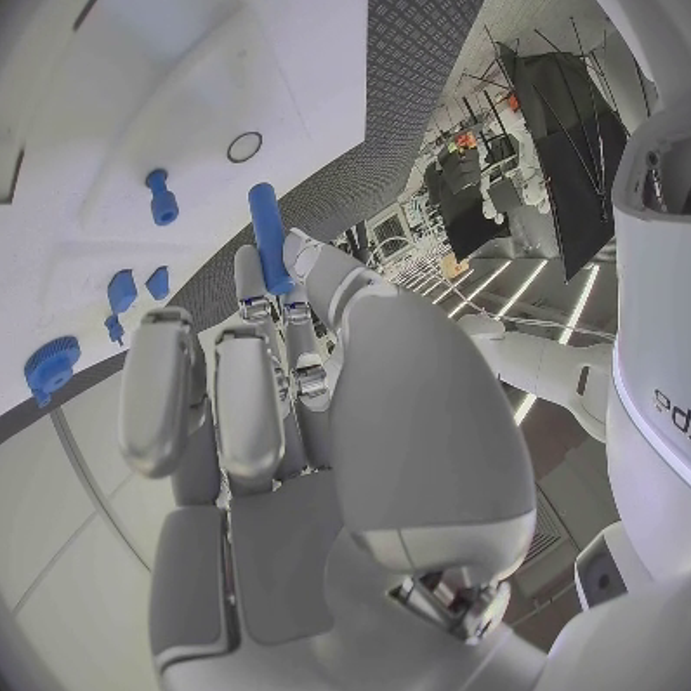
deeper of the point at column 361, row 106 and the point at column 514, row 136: the point at column 514, row 136
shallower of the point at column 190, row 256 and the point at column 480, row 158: the point at column 190, row 256
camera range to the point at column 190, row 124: 6.9cm
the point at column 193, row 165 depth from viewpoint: 9.3cm
